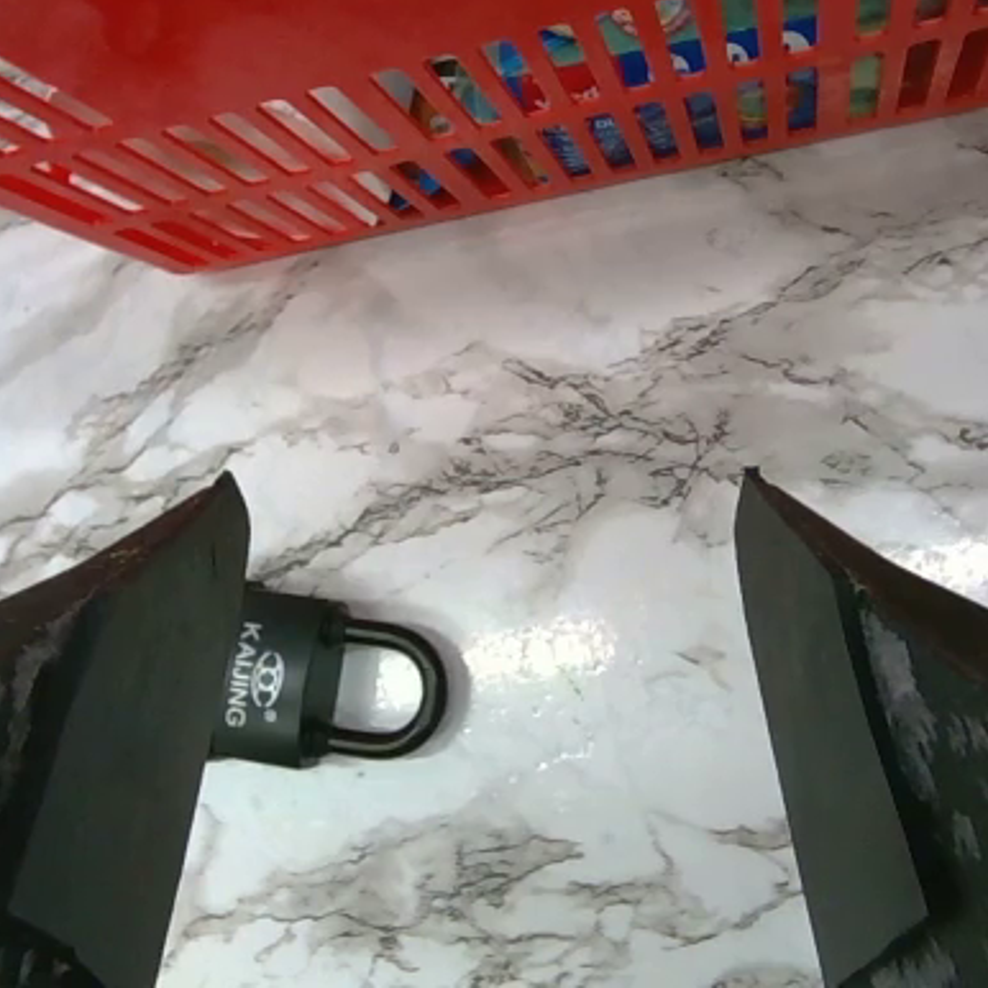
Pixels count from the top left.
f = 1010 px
1. Is the padlock seen at [298, 682] left or right of the robot hand?
left
2. how much further forward from the gripper tips to the padlock seen at [298, 682]
No need to be exact.
2 inches
